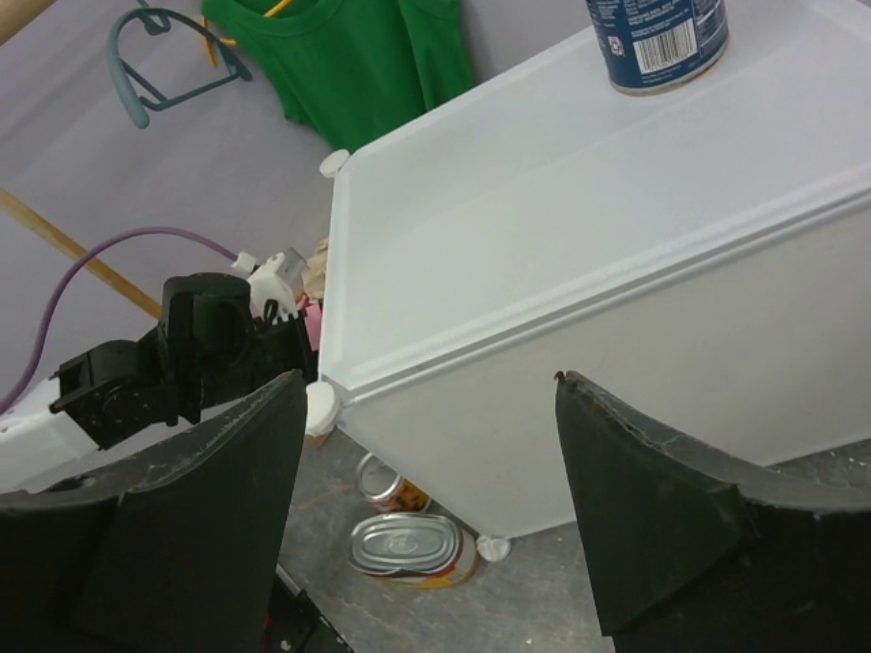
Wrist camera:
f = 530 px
The tall blue can at (658, 44) is placed, relative to the round can at (418, 551), to the right in this shot.
toward the round can at (418, 551), the camera-relative depth direction for the tall blue can at (658, 44): farther
The tall blue can at (658, 44) is the target; the vertical direction the round can at (418, 551) needs to travel in the image is up.
